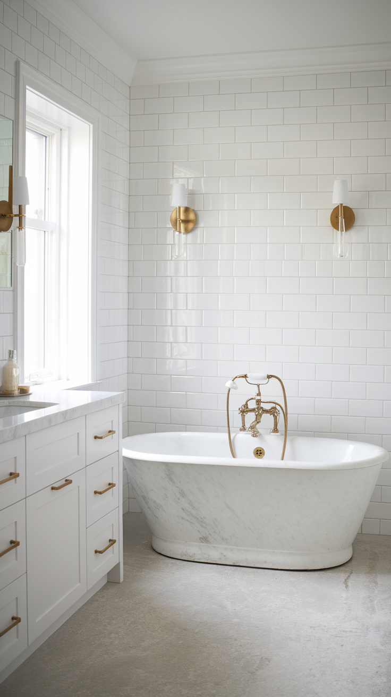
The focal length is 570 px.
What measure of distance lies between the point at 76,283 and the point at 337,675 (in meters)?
2.55

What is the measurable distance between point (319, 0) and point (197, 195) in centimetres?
142

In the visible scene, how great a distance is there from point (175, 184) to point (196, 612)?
8.83ft

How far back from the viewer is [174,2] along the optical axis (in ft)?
10.4

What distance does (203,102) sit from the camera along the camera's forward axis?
13.3ft

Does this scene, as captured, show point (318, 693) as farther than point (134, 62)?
No

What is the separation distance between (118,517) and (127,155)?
2577 mm

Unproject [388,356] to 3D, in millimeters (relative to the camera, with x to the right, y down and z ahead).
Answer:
(1302, 56, 3838)

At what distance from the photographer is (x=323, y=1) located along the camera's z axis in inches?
124

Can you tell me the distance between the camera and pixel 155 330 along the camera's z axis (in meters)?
4.20

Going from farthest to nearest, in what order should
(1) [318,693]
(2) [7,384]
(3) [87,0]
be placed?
(3) [87,0]
(2) [7,384]
(1) [318,693]

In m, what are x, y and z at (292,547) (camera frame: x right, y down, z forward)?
(0.55, 1.13, 3.24)

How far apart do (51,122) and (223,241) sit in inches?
54.1

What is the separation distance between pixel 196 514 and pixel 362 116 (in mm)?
2804

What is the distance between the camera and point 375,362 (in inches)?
152

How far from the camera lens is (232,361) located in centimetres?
407

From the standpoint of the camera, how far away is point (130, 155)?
13.8ft

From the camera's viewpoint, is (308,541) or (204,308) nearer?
(308,541)

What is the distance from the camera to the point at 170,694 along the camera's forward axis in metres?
2.16

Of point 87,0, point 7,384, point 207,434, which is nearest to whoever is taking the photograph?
point 7,384

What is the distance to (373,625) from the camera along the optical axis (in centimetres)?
265

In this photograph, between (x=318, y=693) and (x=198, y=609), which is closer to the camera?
(x=318, y=693)

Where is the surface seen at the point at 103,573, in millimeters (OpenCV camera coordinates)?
(-456, 1114, 2818)
